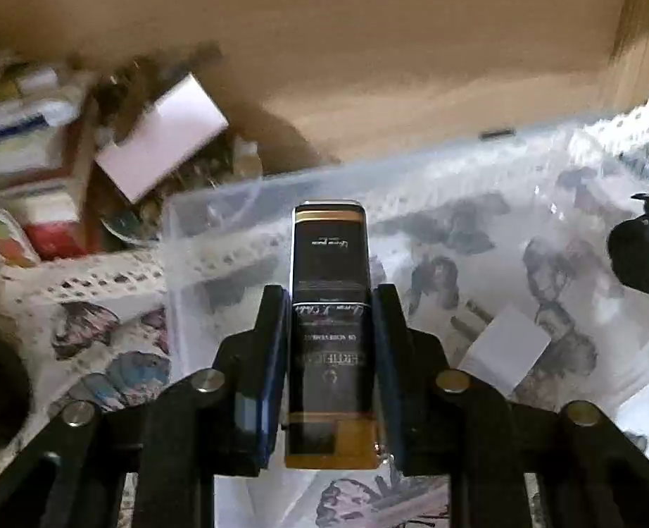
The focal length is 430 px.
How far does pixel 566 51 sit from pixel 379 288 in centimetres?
38.8

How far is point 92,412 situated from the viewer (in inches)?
2.78

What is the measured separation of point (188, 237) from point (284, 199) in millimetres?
54

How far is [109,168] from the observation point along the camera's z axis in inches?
8.24

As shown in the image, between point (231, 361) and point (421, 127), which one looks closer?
point (231, 361)

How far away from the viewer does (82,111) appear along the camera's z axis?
7.53 inches

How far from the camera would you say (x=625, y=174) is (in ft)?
1.039

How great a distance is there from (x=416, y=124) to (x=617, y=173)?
0.194 meters

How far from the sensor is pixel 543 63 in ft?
1.151

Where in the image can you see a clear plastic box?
(529, 186)

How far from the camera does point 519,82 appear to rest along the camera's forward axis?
1.181 feet

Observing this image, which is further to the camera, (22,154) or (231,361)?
(22,154)

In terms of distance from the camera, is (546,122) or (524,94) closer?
(524,94)

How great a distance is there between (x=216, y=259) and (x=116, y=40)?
0.507ft

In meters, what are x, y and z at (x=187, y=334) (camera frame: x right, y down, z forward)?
(-0.050, 0.027, 0.152)

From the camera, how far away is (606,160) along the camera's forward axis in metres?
0.328

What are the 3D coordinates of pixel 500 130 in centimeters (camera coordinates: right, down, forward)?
(17.8, -13.0, 39.5)

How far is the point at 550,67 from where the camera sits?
35.7 cm
